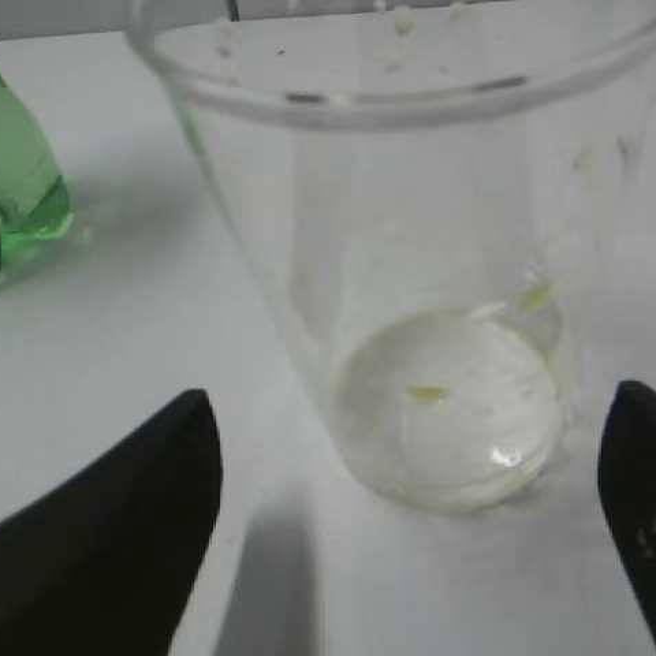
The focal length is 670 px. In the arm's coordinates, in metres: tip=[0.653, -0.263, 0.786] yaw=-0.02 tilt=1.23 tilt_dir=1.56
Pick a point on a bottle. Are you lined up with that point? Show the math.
Bottle: pixel (23, 192)
Spot straight below the gripper: (414, 498)
Gap right in the image: about -0.106 m
Gap up in the image: about 0.090 m
Image right, in the arm's axes = (cos(yaw), sin(yaw)) = (cos(-0.02), sin(-0.02)) = (1.000, -0.020)
Image up, in the arm's axes = (-sin(yaw), cos(yaw)) = (0.020, 1.000)
Move = gap right * image right + gap up * image up = -0.106 * (1.000, -0.020) + 0.090 * (0.020, 1.000) = (-0.104, 0.092) m
Goal = tip + move = (0.653, -0.263) + (-0.104, 0.092) = (0.549, -0.171) m
Distance to move = sqrt((-0.104)^2 + 0.092^2) = 0.139 m
Lined up (within 0.02 m)? 0.139 >= 0.02, so no
